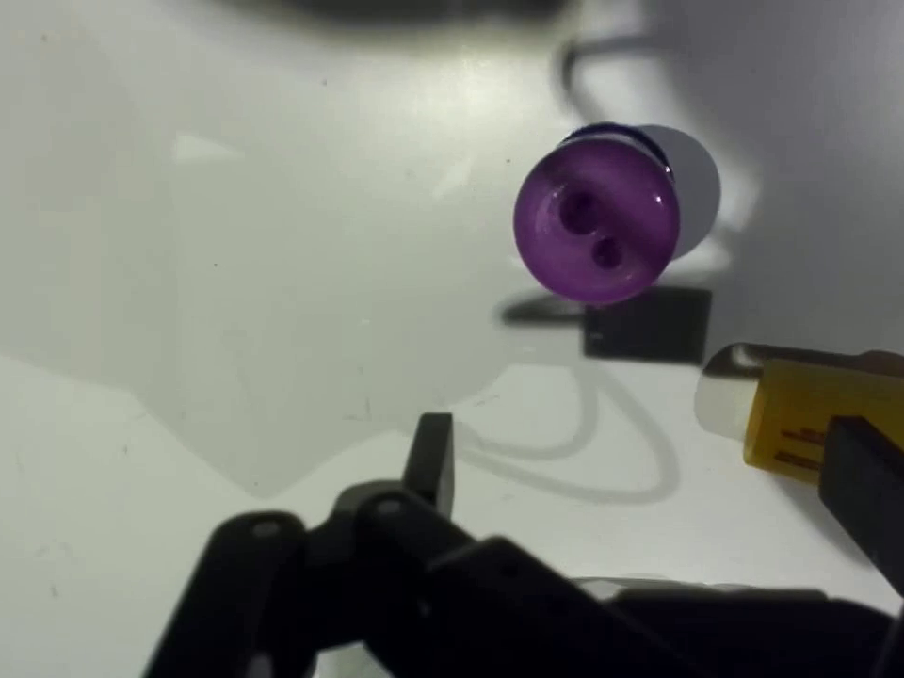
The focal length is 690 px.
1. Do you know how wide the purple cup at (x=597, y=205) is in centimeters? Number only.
4.6
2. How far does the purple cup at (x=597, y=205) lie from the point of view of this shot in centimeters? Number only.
18.1
